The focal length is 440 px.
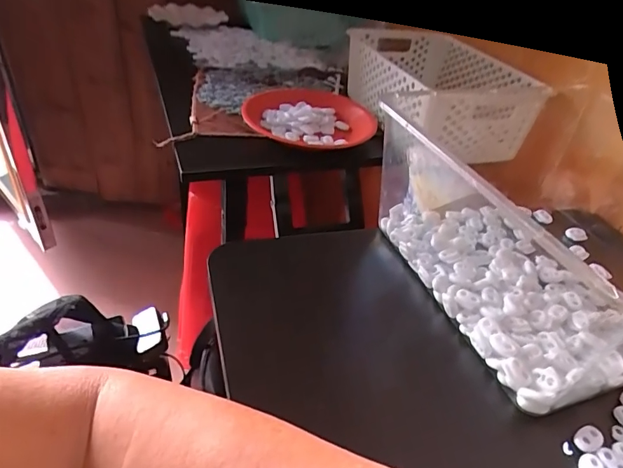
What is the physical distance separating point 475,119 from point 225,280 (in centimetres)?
39.7

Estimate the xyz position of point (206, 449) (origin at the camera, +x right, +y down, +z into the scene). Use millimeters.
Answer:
(-54, 110, 226)

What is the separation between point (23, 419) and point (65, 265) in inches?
57.96

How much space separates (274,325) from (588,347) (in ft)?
0.99

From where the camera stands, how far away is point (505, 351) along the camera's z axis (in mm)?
347

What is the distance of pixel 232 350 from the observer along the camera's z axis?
1.638ft

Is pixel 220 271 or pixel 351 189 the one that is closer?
pixel 220 271

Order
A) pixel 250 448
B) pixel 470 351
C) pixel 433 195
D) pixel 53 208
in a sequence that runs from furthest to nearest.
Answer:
pixel 53 208, pixel 433 195, pixel 470 351, pixel 250 448

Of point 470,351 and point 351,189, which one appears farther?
point 351,189

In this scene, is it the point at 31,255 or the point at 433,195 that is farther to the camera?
the point at 31,255

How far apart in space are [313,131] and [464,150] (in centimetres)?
22.0

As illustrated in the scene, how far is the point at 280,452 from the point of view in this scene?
8.90 inches

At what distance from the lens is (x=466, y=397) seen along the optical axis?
0.38 meters

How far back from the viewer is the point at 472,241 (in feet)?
1.59

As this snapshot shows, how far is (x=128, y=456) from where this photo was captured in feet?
0.75

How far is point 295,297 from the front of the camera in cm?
47.9

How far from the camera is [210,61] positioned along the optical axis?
84.6 centimetres

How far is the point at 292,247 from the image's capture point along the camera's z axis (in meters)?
0.46

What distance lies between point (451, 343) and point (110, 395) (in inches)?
11.02

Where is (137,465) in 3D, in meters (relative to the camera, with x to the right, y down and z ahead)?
(-0.088, 0.117, 0.225)

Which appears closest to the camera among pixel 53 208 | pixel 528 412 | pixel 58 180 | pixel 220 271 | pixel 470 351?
pixel 528 412

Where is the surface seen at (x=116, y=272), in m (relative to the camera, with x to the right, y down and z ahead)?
(-0.664, 0.131, 1.506)

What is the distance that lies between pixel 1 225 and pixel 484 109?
164.5 cm
